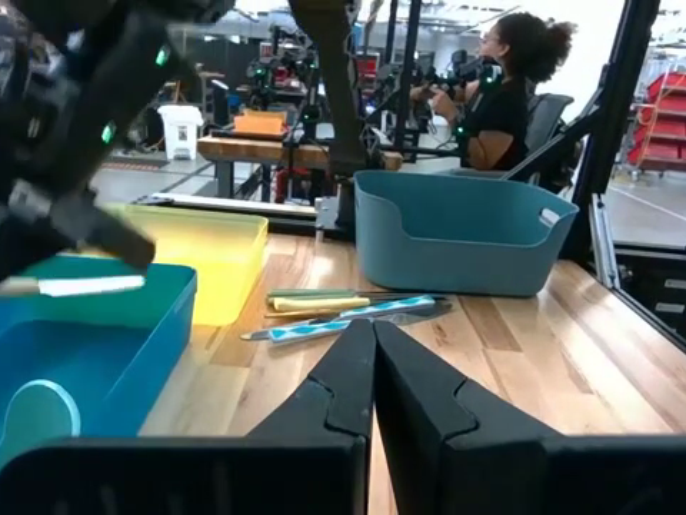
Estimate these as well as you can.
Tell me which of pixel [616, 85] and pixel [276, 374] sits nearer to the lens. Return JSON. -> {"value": "pixel [276, 374]"}
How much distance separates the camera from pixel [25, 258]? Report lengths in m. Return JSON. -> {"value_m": 0.260}
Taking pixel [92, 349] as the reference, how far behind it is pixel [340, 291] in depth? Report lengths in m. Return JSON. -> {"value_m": 0.155}
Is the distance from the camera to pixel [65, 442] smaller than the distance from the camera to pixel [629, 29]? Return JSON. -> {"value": true}
